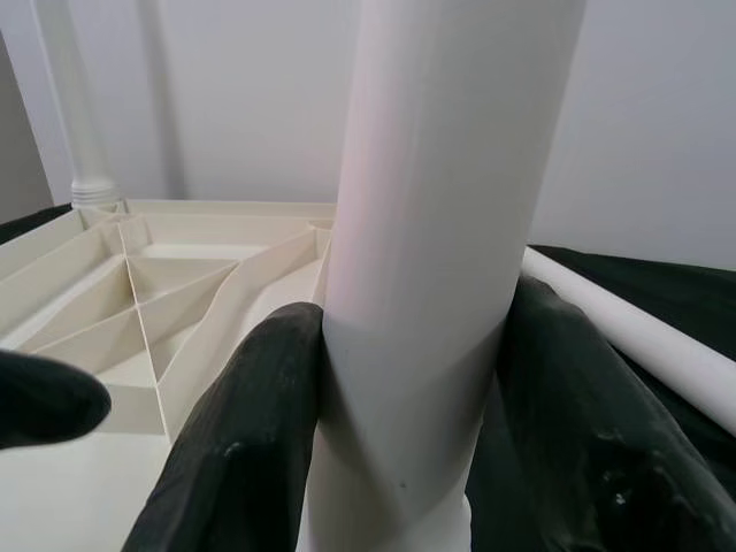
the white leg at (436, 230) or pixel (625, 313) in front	white leg at (436, 230)
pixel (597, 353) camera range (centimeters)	6.5
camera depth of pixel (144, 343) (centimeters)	30.7
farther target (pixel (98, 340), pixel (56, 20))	pixel (56, 20)
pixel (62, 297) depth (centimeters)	37.6
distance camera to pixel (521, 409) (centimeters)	7.2
